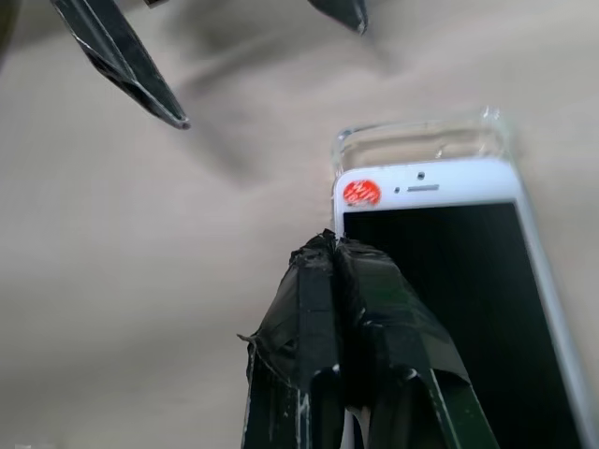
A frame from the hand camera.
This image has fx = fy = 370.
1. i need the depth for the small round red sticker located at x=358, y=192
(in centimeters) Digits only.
12.9
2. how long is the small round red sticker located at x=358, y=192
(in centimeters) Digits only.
1.3
